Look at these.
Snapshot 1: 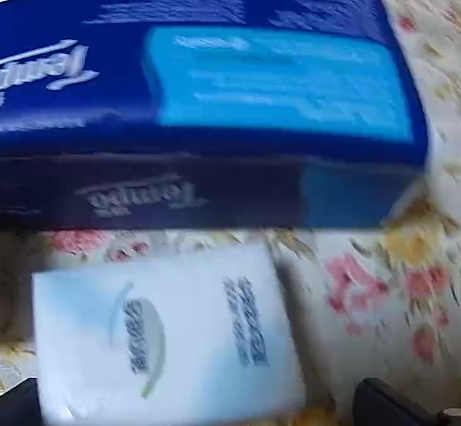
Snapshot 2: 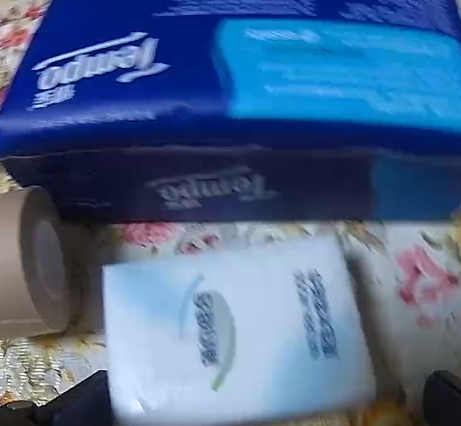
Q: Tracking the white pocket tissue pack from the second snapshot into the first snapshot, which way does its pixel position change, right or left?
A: left
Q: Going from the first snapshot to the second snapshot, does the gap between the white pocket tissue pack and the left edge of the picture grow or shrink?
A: grow
